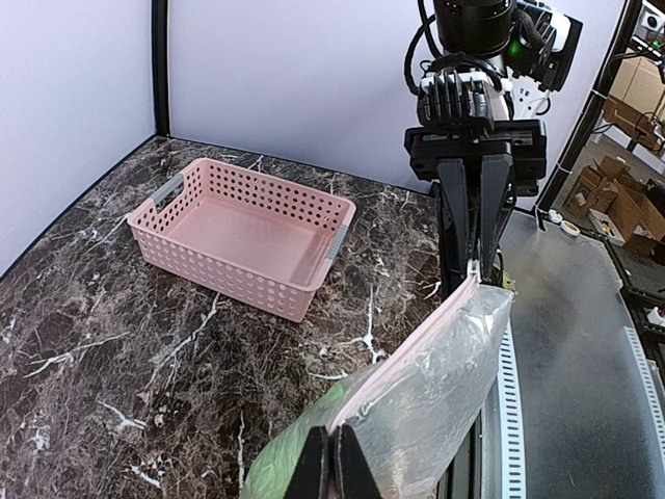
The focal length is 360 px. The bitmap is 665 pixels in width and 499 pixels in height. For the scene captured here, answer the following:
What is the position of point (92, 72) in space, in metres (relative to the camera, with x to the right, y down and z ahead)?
(-0.463, -0.359, 0.550)

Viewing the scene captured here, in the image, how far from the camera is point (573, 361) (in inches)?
19.21

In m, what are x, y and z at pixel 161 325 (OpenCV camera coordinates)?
(-0.218, 0.100, 0.439)

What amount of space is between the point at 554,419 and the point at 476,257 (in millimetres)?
383

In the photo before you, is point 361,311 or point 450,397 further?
point 361,311

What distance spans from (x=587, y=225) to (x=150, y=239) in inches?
129.35

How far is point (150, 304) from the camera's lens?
45.9cm

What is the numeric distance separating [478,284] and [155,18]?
88.2 centimetres

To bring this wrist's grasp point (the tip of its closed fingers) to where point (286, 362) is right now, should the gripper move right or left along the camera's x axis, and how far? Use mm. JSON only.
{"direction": "left", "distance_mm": 50}

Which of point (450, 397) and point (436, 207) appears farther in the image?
point (436, 207)

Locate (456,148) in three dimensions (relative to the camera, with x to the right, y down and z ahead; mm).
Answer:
(88, -68, 218)

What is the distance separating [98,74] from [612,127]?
3.674 ft

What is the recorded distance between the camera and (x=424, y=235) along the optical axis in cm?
67.0

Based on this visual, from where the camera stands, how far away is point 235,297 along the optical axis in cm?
48.5

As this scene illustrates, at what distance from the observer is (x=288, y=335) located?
465 millimetres

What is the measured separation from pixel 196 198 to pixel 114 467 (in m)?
0.47

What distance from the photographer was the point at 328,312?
1.652 feet

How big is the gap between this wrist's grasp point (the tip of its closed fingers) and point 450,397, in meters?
0.09

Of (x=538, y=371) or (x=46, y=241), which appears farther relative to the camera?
(x=46, y=241)

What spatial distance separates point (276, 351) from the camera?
0.44 m

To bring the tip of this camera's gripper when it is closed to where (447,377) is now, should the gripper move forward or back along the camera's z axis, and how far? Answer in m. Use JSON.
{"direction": "forward", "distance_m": 0.060}

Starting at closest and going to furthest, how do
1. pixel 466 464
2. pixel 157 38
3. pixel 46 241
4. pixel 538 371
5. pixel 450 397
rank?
pixel 450 397 → pixel 466 464 → pixel 538 371 → pixel 46 241 → pixel 157 38

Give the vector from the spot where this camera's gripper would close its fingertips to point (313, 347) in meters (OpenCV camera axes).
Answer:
(-0.016, 0.072, 0.364)

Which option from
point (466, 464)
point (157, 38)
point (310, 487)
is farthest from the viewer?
point (157, 38)

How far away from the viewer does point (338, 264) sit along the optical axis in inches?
22.73

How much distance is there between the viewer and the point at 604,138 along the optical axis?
0.61m

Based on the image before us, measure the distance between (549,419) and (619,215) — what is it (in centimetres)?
317.8
